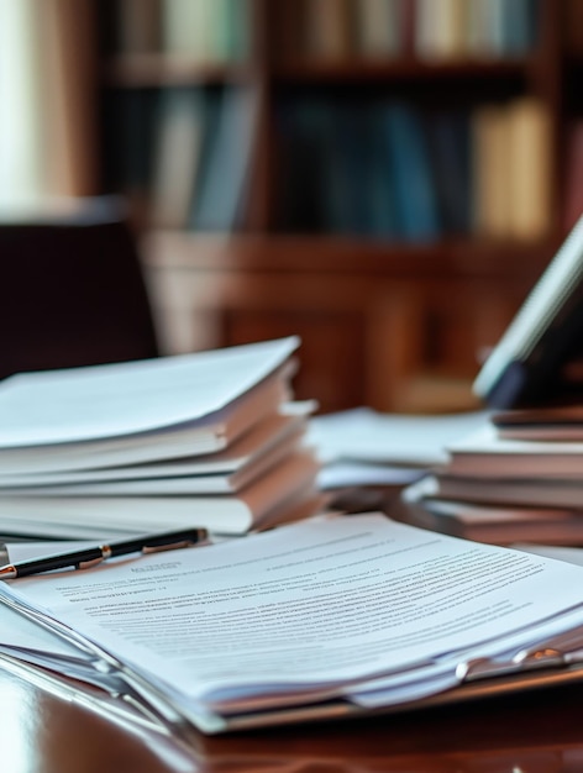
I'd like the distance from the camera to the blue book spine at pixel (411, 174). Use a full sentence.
From where the picture was taken, the blue book spine at pixel (411, 174) is about 2.92m away.
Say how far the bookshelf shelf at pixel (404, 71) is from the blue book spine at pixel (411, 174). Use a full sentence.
As the crow flies, the bookshelf shelf at pixel (404, 71) to the blue book spine at pixel (411, 174) is 0.17m.
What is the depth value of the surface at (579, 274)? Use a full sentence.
By my estimate, the surface at (579, 274) is 1.57m from the camera.
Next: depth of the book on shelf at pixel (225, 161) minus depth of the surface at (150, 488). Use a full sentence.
The range offset of the book on shelf at pixel (225, 161) beyond the surface at (150, 488) is 1.46m.
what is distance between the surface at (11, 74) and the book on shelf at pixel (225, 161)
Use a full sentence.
The book on shelf at pixel (225, 161) lies at a distance from the surface at (11, 74) of about 0.39m.
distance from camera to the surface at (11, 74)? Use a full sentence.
The surface at (11, 74) sits 2.90m from the camera.
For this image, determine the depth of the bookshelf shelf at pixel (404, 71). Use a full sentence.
The distance from the camera to the bookshelf shelf at pixel (404, 71) is 2.91m.
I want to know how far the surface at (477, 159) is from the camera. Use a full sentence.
The camera sees the surface at (477, 159) at a depth of 2.90m.
